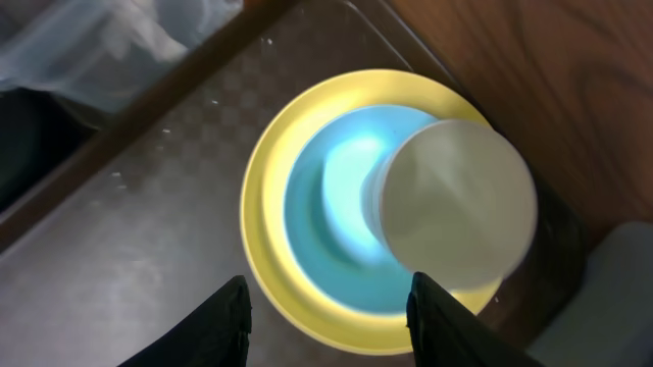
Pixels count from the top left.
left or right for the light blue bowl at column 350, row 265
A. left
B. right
B. right
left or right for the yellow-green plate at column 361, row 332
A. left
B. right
B. right
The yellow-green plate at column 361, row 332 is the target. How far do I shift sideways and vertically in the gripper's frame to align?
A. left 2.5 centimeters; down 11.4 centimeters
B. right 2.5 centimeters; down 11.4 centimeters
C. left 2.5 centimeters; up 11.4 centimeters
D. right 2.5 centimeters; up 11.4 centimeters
B. right 2.5 centimeters; down 11.4 centimeters
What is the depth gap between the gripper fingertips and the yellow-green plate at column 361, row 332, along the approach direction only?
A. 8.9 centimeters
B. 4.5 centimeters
A. 8.9 centimeters
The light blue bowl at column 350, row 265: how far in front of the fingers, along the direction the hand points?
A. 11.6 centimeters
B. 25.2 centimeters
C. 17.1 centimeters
A. 11.6 centimeters
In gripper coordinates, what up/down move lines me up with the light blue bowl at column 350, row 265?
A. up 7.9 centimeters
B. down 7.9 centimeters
B. down 7.9 centimeters
